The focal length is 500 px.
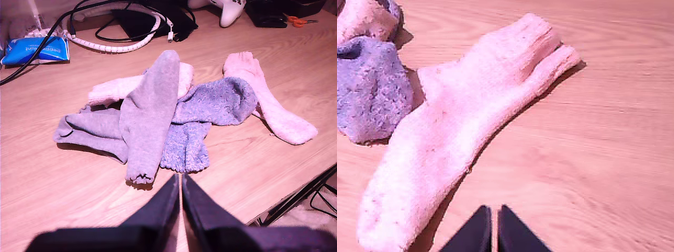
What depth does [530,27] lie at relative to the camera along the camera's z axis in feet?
1.289

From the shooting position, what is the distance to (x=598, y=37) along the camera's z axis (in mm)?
427

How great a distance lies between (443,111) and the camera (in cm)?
35.9

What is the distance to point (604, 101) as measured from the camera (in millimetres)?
377

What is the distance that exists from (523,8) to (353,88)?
0.178 m

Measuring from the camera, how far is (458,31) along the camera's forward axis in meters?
0.464

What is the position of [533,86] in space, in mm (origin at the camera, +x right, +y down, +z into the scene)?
(22, -31, 384)

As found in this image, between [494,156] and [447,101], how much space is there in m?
0.054

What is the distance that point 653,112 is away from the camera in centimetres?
36.3

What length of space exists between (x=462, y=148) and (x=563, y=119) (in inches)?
3.15

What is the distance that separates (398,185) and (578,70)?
0.173 metres

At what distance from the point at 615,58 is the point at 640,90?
4.1 cm

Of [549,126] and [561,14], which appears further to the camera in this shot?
[561,14]

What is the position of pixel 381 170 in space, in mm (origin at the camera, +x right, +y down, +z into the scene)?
(-85, 30, 337)

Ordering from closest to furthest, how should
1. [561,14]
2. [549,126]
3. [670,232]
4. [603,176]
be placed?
1. [670,232]
2. [603,176]
3. [549,126]
4. [561,14]

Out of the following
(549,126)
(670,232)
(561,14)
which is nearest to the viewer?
(670,232)

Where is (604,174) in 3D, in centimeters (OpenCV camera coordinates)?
(6.6, 3.2, 33.4)

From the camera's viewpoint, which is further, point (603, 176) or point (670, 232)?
point (603, 176)

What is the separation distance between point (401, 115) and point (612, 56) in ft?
0.581

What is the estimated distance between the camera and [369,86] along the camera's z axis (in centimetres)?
37.6

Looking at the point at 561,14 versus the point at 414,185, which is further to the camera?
the point at 561,14

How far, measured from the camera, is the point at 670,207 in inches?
12.26

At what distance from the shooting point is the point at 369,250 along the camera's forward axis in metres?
0.310
